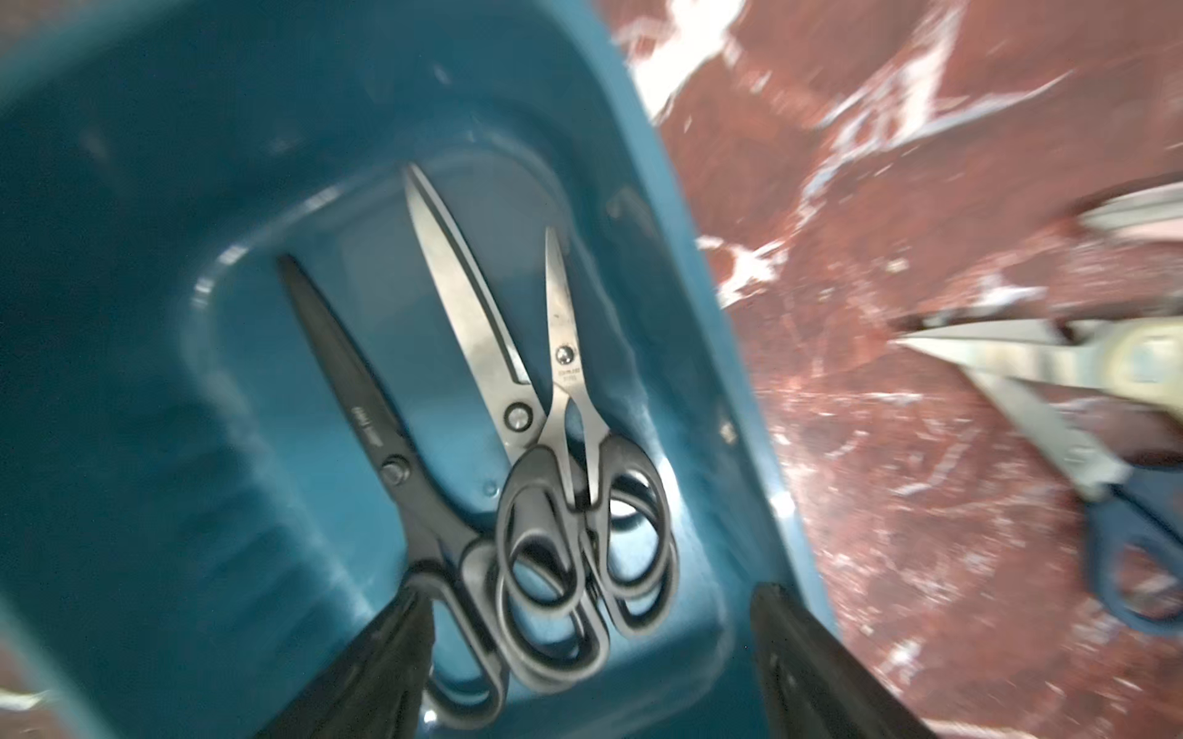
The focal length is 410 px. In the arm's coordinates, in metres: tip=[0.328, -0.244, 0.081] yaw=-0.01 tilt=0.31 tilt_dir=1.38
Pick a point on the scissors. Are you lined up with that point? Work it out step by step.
Scissors: at (1066, 444)
Spot straight below the gripper: (583, 503)
Error right in the image ~ 0.185 m
Error up in the image ~ 0.013 m
Image right, in the arm's axes = (cos(yaw), sin(yaw)) = (cos(-0.01), sin(-0.01)) = (1.000, -0.010)
Image up, in the arm's axes = (-sin(yaw), cos(yaw)) = (0.010, 1.000)
Move = error right * image right + error up * image up = 0.185 * (1.000, -0.010) + 0.013 * (0.010, 1.000) = (0.185, 0.011) m
Target = tip + move = (0.328, -0.244) + (0.185, 0.011) = (0.513, -0.233) m
Distance to move = sqrt(0.185**2 + 0.011**2) = 0.185 m
Lined up (within 0.02 m)? 0.185 >= 0.02, so no
